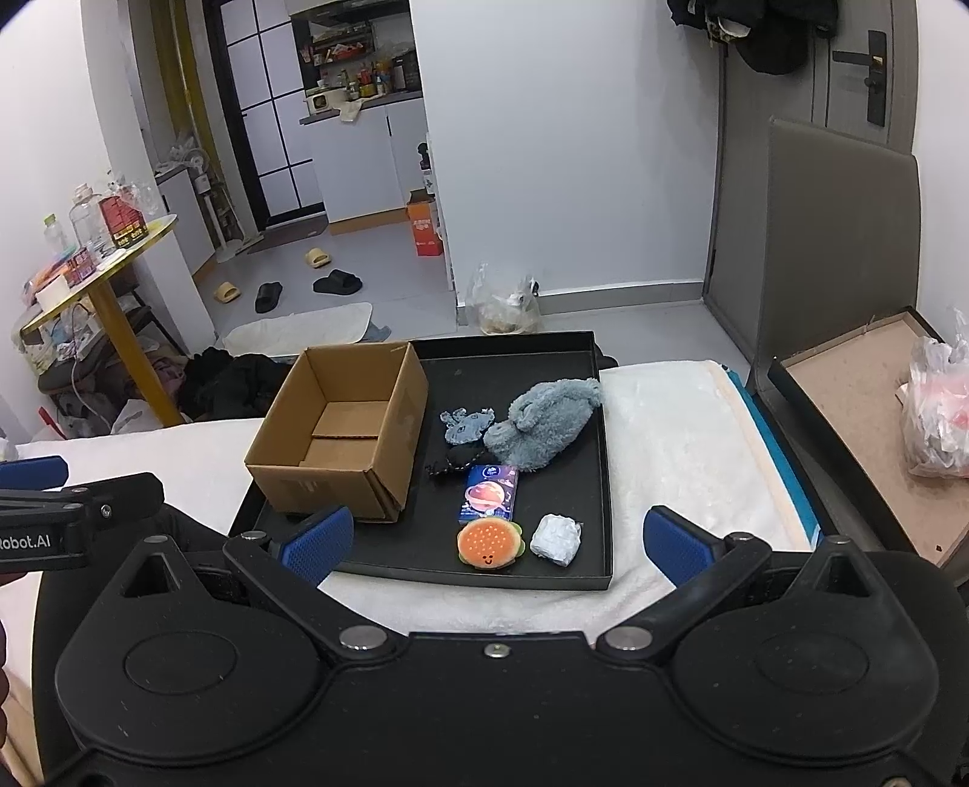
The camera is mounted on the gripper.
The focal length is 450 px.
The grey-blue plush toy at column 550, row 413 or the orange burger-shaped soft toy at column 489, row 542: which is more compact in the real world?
orange burger-shaped soft toy
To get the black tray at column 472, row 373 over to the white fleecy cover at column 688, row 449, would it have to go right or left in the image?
right
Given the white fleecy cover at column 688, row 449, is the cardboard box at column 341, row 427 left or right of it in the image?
left
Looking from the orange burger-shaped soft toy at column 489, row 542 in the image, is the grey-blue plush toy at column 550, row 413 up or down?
up
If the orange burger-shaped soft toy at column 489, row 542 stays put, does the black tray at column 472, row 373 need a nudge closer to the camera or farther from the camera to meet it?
closer
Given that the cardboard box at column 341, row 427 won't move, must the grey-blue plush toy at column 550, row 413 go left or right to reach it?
left
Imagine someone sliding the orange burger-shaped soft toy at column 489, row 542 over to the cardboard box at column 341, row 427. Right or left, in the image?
left
